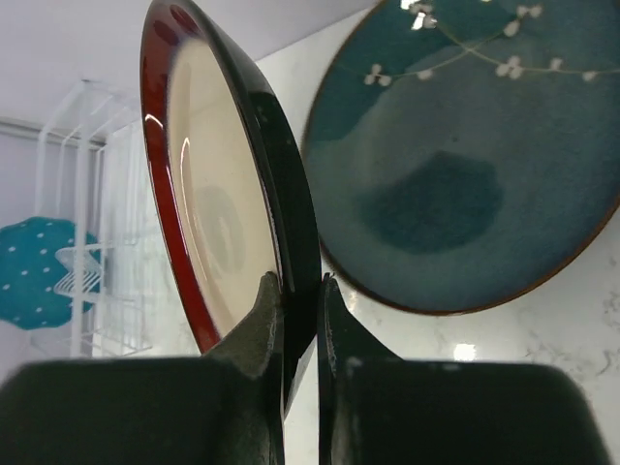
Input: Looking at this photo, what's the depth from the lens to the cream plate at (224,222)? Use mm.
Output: 221 mm
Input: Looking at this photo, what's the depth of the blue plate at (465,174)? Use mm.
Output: 233 mm
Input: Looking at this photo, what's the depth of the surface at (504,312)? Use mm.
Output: 227 mm
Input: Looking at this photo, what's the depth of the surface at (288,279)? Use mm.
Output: 113 mm
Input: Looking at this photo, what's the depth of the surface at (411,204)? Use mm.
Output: 256 mm
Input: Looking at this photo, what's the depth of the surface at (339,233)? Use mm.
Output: 282 mm
